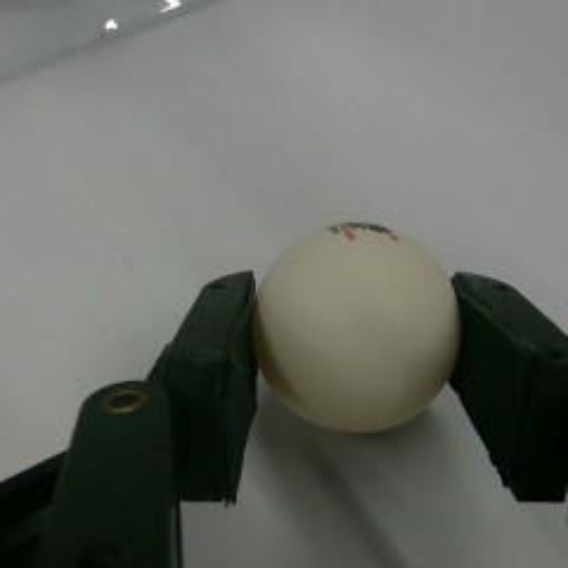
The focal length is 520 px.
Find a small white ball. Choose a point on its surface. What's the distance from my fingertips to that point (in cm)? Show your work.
Where the fingertips would meet: pixel (352, 313), depth ≈ 11.2 cm
Small white ball: pixel (356, 327), depth ≈ 7.2 cm
Ahead = object depth - fingertip depth = 7.2 - 11.2 = -4.0 cm
Right of the fingertips ≈ -0.3 cm
Down from the fingertips ≈ 0.0 cm
Straight-line distance = √(ahead² + right² + down²) = √((-4.0)² + (-0.3)² + 0.0²) = 4.0 cm
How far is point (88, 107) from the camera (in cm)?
14.8
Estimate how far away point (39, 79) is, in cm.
15.1
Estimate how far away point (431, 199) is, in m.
0.14
